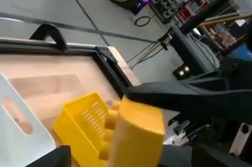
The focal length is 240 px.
finger-to-block @ (134,147) gap: 2.2 centimetres
